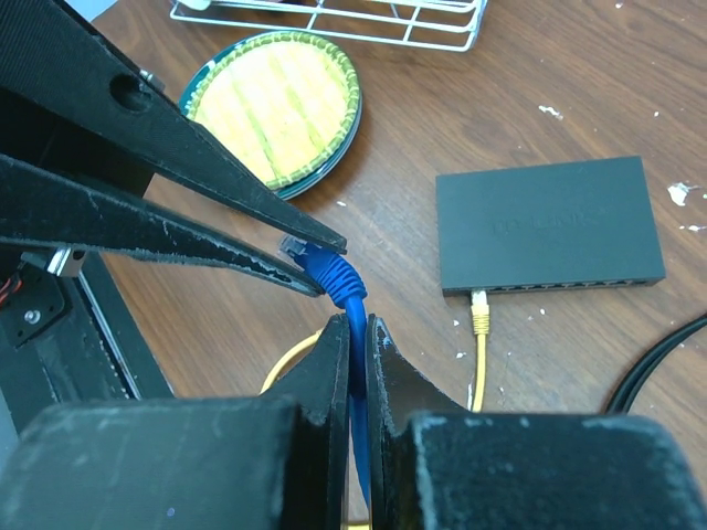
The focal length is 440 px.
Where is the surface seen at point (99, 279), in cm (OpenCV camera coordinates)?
(-27.1, 0.8, 44.6)

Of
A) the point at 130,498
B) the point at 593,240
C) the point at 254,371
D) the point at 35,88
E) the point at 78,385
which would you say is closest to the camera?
the point at 130,498

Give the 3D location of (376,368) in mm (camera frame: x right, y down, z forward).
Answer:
(3, 21, 96)

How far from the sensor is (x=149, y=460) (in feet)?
0.10

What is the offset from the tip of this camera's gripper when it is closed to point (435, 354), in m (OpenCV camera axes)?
(0.060, 0.049, 0.200)

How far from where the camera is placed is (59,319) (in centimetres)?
43.5

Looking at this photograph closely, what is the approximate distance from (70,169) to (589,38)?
1.471 ft

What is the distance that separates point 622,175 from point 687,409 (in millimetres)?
176

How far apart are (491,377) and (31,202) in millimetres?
311

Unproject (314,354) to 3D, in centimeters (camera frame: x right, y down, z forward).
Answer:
(-1.2, 2.0, 10.5)

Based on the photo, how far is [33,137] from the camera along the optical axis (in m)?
0.11

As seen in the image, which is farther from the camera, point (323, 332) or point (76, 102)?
point (323, 332)

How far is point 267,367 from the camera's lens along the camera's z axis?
37.7cm

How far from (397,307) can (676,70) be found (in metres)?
0.32

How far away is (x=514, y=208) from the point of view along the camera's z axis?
34.4 centimetres

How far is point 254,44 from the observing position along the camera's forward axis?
44.7cm

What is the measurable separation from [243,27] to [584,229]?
1.429ft

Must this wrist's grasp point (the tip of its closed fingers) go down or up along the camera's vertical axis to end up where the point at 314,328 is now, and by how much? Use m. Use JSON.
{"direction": "down", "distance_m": 0.031}

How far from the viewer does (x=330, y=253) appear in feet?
0.49

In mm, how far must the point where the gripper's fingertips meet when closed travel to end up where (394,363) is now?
52

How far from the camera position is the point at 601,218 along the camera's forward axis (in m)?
0.33

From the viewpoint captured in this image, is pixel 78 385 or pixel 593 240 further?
pixel 78 385

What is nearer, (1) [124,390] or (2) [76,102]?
(2) [76,102]

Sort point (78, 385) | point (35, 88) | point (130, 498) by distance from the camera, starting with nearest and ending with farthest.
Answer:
point (130, 498) < point (35, 88) < point (78, 385)

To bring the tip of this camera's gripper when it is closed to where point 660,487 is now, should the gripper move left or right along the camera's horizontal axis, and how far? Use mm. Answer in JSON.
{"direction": "right", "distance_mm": 22}

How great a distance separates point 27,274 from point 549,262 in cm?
51.1

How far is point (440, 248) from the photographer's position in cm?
34.8
